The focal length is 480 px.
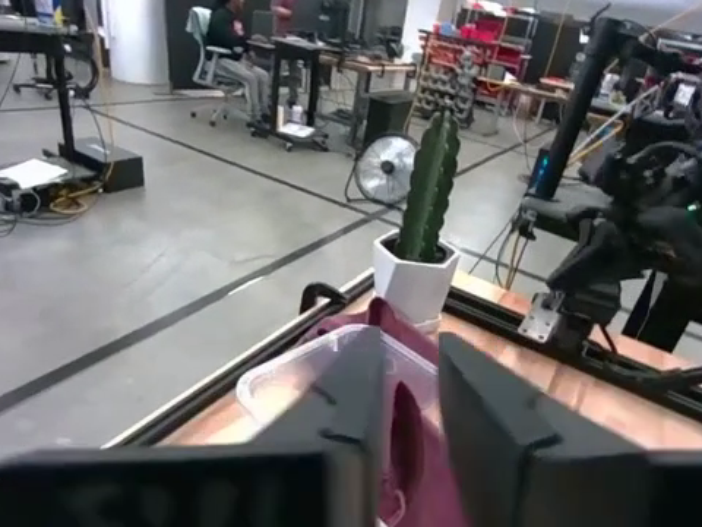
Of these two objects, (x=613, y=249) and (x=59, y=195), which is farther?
(x=59, y=195)

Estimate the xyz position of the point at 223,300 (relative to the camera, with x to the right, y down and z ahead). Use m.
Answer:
(-0.629, 0.184, 2.368)

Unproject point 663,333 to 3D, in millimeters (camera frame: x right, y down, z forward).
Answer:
(709, 158, 1034)

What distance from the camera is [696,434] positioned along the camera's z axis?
64.3 centimetres

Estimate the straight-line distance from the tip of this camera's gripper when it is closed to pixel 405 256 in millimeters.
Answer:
742

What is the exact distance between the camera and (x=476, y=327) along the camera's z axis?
869 mm

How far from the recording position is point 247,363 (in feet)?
2.31

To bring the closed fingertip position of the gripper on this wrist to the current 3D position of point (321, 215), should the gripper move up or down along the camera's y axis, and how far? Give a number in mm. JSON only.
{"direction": "up", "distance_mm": 356}

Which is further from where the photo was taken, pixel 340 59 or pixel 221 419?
pixel 340 59

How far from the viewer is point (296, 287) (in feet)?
8.37

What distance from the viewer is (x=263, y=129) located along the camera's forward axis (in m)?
4.67

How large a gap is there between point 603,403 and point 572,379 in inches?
2.26

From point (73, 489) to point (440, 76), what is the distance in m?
5.22

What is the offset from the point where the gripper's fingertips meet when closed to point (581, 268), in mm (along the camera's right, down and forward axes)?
(209, -15, 341)

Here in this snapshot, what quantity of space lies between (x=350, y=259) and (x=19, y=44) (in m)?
2.21

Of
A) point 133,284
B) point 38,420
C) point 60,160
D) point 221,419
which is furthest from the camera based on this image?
point 60,160

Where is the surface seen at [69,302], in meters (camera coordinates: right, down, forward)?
(-1.283, 0.177, 2.206)

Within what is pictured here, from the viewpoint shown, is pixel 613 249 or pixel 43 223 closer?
pixel 613 249

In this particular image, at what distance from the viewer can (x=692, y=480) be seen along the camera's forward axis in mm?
35

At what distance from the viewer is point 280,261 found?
2.77 metres

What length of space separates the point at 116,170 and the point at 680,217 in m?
3.47

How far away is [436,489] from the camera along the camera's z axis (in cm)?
47.5

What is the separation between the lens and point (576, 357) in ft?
2.48

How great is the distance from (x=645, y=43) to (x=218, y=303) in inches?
77.72

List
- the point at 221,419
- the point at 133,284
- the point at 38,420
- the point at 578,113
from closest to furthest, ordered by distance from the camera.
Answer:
the point at 221,419
the point at 578,113
the point at 38,420
the point at 133,284

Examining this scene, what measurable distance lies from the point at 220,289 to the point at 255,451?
8.181 feet

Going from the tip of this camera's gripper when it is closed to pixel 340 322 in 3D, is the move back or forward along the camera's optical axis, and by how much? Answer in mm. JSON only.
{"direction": "forward", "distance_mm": 619}
